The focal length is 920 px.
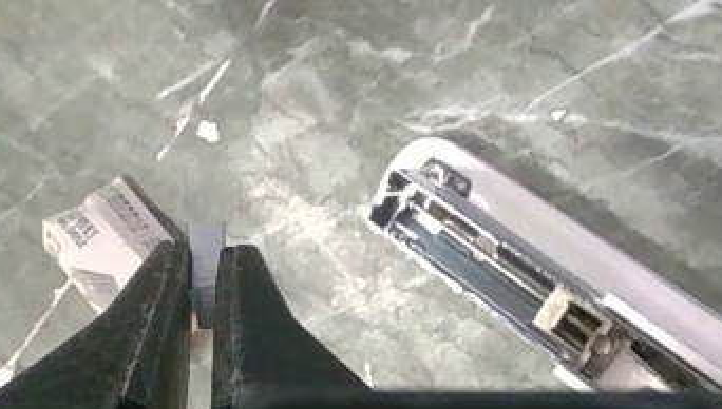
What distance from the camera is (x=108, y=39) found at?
0.29 metres

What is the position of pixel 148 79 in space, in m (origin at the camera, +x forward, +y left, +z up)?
(0.286, 0.068, 0.040)

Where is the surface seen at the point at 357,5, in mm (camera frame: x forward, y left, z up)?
(251, 1, 55)

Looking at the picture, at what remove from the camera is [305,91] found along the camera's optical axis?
0.26 metres

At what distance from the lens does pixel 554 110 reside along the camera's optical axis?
0.748ft

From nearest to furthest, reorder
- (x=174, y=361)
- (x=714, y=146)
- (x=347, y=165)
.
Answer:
(x=174, y=361) → (x=714, y=146) → (x=347, y=165)

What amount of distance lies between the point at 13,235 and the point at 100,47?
7.8cm

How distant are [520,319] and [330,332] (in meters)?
0.06

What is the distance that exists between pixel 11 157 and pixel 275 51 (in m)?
0.12

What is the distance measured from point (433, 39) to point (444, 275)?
0.06 m

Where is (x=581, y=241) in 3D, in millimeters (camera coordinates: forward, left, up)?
(220, -50, -8)

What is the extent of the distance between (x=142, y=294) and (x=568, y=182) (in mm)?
138

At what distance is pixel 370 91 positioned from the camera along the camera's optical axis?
0.822ft

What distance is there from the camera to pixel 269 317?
4.21 inches

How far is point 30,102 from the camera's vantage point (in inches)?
12.28

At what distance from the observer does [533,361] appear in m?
0.23

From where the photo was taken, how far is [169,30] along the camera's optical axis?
282 mm

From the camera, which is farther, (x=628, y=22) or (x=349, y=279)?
(x=349, y=279)

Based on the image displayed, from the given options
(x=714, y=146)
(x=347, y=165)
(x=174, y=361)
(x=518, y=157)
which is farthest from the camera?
(x=347, y=165)

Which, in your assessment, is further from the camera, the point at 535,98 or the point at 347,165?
the point at 347,165

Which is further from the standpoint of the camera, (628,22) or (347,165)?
(347,165)

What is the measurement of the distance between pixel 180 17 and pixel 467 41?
9.5 cm

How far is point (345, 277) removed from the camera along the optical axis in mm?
257
